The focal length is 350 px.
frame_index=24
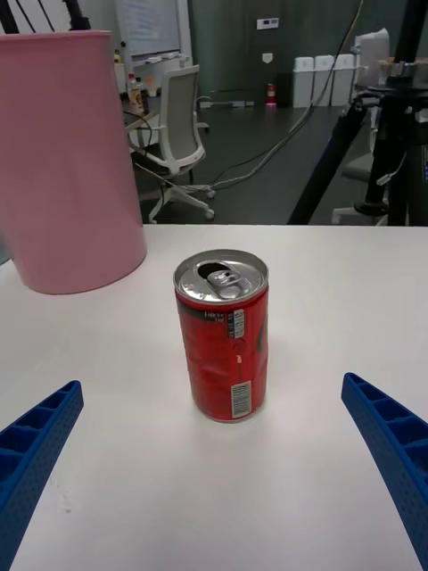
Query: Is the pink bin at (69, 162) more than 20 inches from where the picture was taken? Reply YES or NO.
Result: NO.
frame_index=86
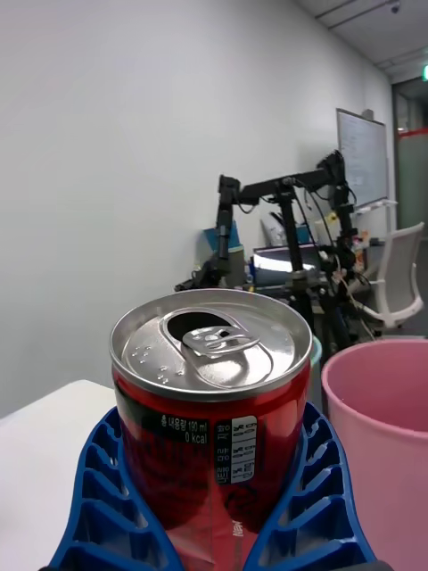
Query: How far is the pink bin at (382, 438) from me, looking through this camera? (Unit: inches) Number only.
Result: 10.1
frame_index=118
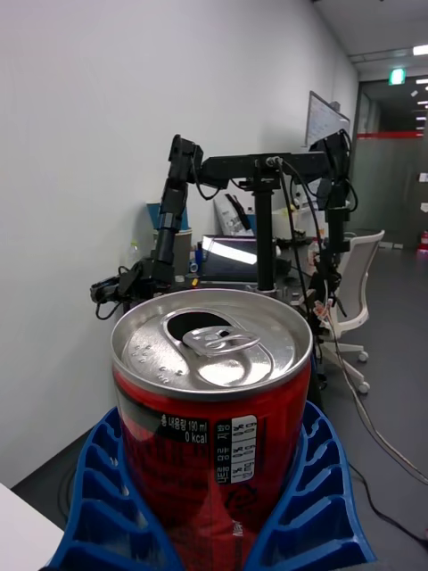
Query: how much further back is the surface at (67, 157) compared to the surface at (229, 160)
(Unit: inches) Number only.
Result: 30.0
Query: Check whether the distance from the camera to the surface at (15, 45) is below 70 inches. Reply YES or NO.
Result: YES.
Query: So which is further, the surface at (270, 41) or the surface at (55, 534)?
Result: surface at (270, 41)
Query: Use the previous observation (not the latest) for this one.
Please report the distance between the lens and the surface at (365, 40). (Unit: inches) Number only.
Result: 166.5
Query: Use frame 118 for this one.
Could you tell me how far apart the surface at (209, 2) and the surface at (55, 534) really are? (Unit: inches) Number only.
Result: 98.2
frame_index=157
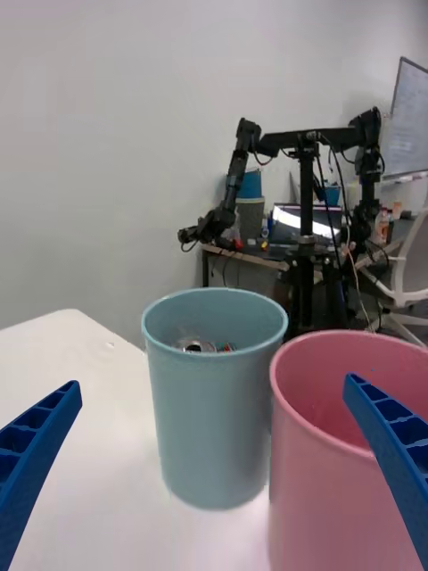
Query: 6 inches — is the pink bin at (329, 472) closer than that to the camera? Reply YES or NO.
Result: NO.
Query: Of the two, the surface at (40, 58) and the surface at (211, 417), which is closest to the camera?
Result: surface at (211, 417)
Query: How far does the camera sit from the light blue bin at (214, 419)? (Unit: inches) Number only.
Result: 14.0
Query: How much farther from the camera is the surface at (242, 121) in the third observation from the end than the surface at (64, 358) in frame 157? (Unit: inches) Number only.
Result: 67.8
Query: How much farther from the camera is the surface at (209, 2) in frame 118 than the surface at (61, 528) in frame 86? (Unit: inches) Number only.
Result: 59.2
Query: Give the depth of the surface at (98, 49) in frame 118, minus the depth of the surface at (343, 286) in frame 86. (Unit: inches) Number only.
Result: 17.7
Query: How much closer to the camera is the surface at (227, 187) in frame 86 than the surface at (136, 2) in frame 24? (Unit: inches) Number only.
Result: 80.9
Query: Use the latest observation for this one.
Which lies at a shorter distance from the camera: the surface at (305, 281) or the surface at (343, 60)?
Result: surface at (305, 281)
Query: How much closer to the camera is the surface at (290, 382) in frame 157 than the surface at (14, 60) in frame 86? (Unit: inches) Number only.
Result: 36.7
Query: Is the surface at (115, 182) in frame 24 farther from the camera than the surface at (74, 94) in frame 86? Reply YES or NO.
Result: NO.
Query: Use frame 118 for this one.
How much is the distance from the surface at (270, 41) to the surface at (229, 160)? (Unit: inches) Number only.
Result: 108.8
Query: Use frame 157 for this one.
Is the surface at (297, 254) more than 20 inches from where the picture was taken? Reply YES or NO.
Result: YES.
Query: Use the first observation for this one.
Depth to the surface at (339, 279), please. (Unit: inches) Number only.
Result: 14.0
